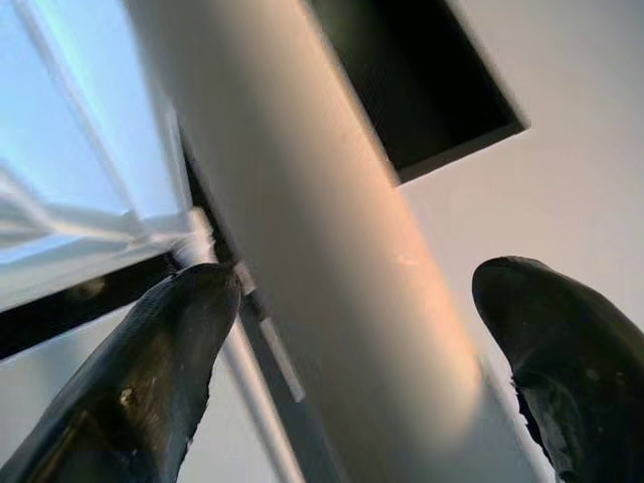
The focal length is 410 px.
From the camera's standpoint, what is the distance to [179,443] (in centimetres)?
7.5

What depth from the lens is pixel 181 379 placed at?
0.071 meters

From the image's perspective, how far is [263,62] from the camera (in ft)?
0.282

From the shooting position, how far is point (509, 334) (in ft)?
0.277

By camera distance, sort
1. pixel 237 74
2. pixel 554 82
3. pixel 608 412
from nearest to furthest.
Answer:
pixel 608 412
pixel 237 74
pixel 554 82

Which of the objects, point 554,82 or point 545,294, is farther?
point 554,82

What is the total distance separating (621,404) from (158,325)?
0.072 meters

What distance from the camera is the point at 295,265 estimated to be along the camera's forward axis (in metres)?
0.081

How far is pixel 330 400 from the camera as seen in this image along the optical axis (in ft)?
0.261

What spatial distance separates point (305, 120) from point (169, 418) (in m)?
0.061

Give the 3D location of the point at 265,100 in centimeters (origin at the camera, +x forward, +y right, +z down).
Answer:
(8.5, -1.2, -2.8)

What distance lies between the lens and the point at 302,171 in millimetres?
82

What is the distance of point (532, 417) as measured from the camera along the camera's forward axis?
79 mm

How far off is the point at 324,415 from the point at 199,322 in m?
0.031

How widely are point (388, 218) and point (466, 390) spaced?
0.118 feet

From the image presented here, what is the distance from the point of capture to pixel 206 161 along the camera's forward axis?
9.3 cm

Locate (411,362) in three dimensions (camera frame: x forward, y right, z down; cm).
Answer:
(7.5, 1.6, 2.3)

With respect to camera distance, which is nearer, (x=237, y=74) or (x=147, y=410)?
(x=147, y=410)

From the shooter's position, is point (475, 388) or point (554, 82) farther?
point (554, 82)

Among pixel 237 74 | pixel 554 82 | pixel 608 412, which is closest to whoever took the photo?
pixel 608 412

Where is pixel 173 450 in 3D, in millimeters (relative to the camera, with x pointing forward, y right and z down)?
(73, -27, 39)

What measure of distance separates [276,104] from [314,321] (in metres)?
0.045

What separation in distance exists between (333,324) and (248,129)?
0.044 m
